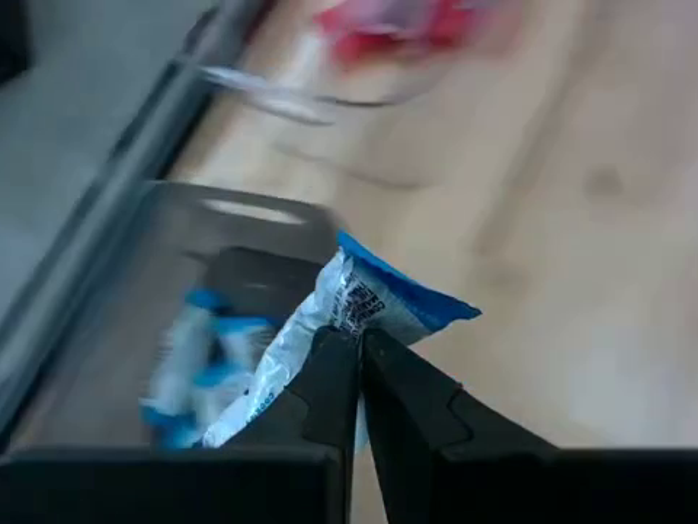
**In the actual world, the spot at 492,181 is how far from the spot at 537,38 (cm)? Round it. Number only.**
10

**What's the camera depth reading for the spot at 183,300 (cm)? Round it. Number only.**
32

**Quick check: how far is the spot at 291,185 from the spot at 227,187 (cm)? Round it. Number only.**
5

**I want to know how far the spot at 492,181 is from the camera. I need it in cm. Round it. Number only.**
29

**Of the spot at 151,418 and the spot at 227,187, which lies nearer to the camera?**
spot at 151,418

**How far is the spot at 291,185 from where the picture was taken (cm)? Round it. Number only.**
33

**Distance from camera to the spot at 109,90 minus distance to the spot at 537,38: what is it (cm)? Round it. Number only.**
135

